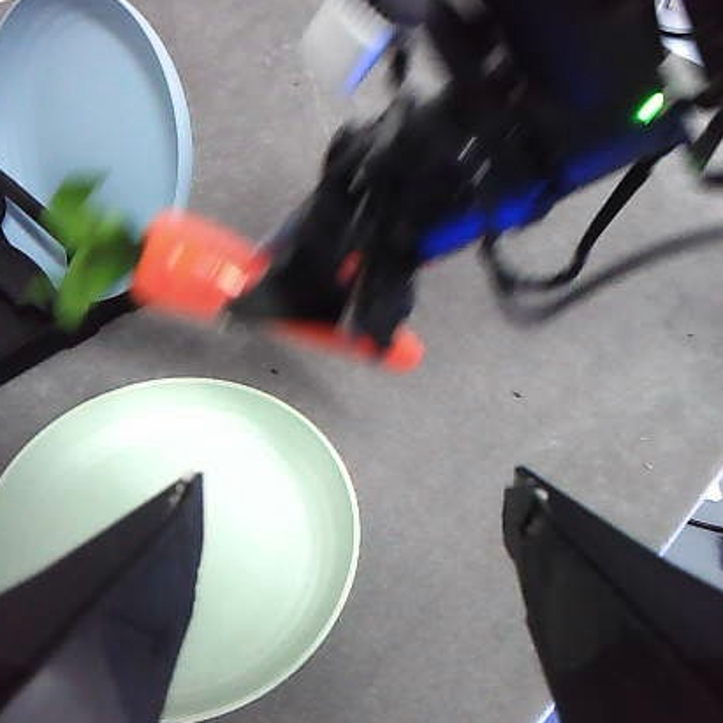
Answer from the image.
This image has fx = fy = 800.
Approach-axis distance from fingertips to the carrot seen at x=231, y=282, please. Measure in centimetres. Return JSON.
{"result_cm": 27.1}
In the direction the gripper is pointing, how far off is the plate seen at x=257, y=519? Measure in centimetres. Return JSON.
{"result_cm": 28.5}
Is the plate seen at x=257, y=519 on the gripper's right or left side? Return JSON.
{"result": "left"}
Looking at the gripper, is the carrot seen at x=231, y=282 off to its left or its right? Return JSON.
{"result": "left"}
